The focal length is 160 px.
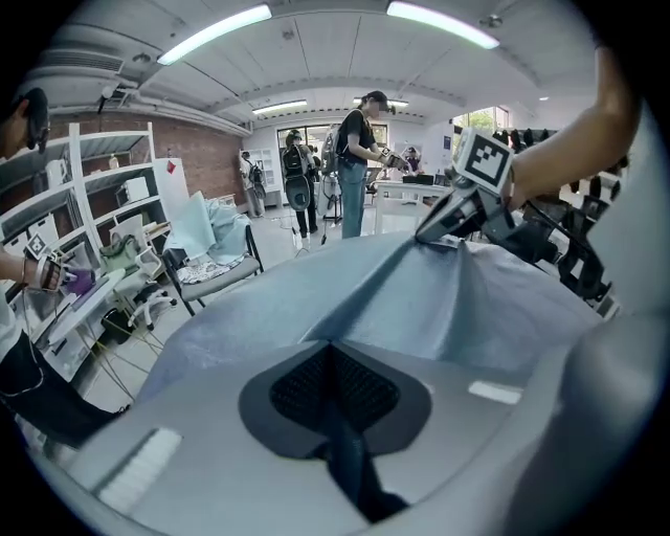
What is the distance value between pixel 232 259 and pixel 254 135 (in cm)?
547.3

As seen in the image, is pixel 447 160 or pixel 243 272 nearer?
pixel 243 272

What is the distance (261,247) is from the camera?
7.052 ft

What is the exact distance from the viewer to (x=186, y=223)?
0.750m

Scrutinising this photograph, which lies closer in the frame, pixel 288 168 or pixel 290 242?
pixel 288 168

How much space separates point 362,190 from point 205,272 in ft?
4.552

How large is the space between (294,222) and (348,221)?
1.975m

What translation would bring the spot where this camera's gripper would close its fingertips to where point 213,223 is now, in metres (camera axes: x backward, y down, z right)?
(-0.708, -0.311, -0.734)

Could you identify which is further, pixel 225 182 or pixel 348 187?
pixel 225 182

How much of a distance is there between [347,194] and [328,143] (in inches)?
18.90

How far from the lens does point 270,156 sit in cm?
426.3

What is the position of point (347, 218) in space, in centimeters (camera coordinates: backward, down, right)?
(-153.0, -47.2, 15.3)

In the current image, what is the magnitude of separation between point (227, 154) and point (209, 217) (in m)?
4.407

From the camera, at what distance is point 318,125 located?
3997 millimetres

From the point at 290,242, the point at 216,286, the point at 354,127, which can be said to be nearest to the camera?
the point at 216,286

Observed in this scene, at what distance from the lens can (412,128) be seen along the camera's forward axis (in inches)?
148.32

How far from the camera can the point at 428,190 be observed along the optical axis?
3.413 ft

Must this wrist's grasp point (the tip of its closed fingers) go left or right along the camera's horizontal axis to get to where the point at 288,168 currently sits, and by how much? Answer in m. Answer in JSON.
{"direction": "left", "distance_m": 0.562}

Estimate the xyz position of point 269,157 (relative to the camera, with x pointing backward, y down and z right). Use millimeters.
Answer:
(-4252, -3435, -1966)

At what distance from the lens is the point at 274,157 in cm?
434.8

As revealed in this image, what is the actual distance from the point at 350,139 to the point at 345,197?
50.3 cm

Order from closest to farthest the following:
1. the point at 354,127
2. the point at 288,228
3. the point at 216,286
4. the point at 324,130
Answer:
the point at 216,286 → the point at 354,127 → the point at 288,228 → the point at 324,130

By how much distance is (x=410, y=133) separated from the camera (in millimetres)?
3862

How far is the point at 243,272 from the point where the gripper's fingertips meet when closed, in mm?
784

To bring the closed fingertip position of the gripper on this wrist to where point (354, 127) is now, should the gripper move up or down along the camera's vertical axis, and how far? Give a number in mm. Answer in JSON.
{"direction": "up", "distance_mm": 1166}

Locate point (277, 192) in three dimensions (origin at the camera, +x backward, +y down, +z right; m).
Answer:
(-4.735, -2.400, -1.748)

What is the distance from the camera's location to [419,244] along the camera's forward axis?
0.777 ft
